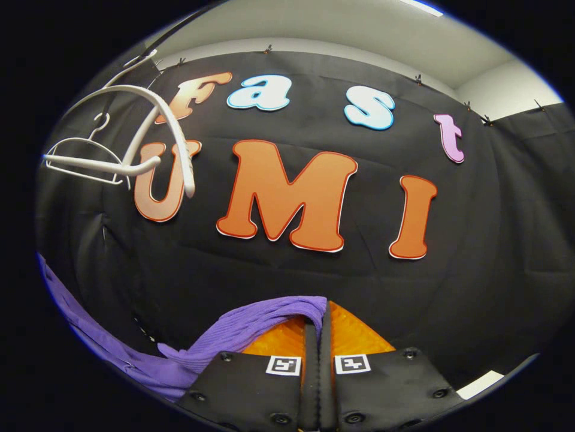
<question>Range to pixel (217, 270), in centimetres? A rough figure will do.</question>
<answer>About 55cm.</answer>
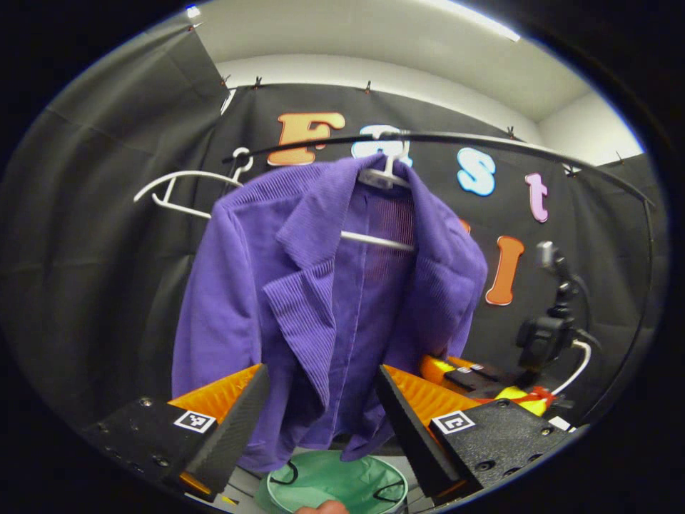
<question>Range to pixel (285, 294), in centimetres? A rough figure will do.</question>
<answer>About 22cm.</answer>
